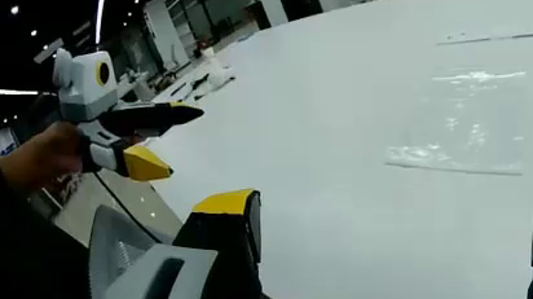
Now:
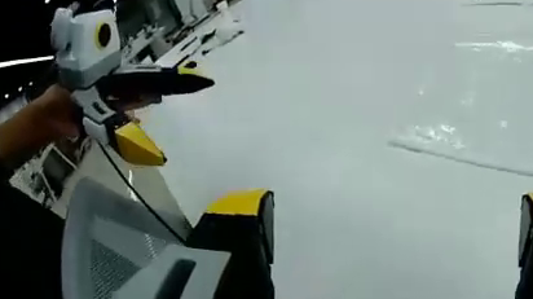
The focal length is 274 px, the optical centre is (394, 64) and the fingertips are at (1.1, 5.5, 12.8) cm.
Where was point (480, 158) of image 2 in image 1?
[464, 167]
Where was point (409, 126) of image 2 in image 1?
[399, 148]
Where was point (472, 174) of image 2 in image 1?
[459, 179]
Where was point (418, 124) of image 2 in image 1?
[406, 145]
